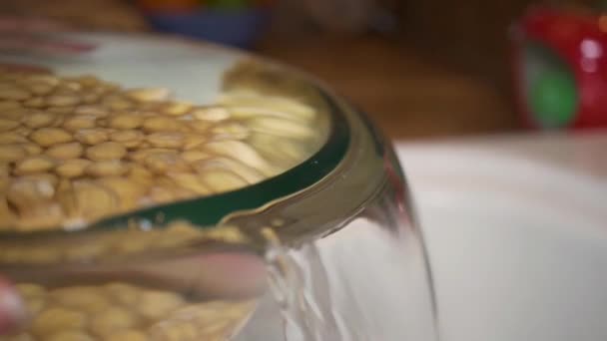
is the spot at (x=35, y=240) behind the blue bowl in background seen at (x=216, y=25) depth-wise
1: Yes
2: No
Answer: 2
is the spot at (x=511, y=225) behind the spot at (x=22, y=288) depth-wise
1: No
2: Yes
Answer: 2
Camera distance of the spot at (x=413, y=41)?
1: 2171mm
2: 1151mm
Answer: 1
